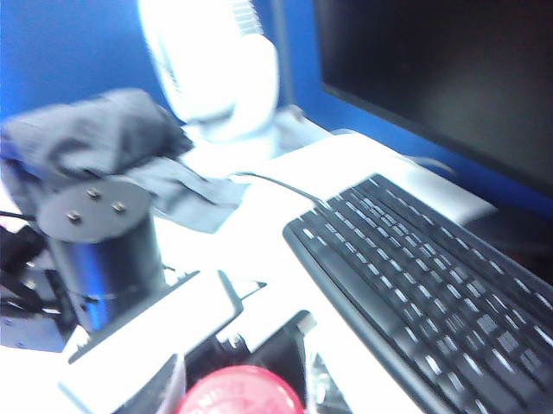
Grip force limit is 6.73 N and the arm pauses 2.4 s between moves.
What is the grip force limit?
The grip force limit is 6.73 N.
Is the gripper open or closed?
Can't tell from this view
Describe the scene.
A black keyboard lies on a bright white desk in front of a dark screen, with a blue surface behind. On the left are a dark cylinder with metallic studs on top, a crumpled grey cloth and a blurry white object. A rounded red object is at the bottom edge, near the camera.
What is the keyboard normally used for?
Typing on a computer
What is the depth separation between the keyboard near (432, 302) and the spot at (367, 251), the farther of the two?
about 5.9 cm
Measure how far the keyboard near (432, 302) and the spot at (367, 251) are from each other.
about 8.3 cm
